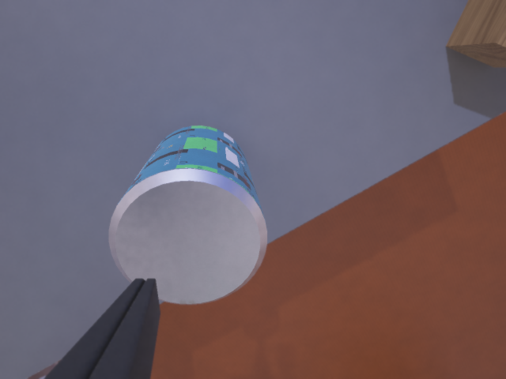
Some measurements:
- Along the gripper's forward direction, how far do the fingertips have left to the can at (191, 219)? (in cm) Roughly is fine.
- 4 centimetres
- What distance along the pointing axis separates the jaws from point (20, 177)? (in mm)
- 133 millimetres
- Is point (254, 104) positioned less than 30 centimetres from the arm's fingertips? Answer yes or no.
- yes
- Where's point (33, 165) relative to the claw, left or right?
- left
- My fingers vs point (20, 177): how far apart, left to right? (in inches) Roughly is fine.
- left: 5 inches
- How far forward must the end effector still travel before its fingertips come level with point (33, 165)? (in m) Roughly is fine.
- 0.13 metres
